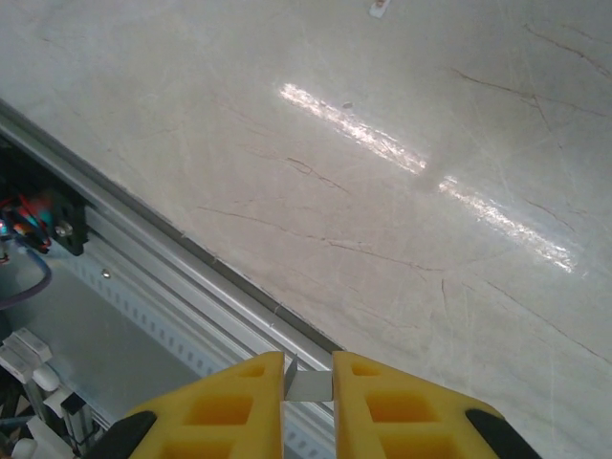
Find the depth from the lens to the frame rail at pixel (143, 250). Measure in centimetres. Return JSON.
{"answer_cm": 28.4}
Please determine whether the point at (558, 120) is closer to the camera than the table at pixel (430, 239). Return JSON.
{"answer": true}
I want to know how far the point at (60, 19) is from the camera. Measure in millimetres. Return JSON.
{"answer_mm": 201}
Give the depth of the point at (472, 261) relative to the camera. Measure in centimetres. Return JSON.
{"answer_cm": 15.2}
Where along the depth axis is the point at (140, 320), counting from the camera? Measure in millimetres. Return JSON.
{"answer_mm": 346}
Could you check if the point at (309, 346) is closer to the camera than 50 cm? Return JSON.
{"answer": true}
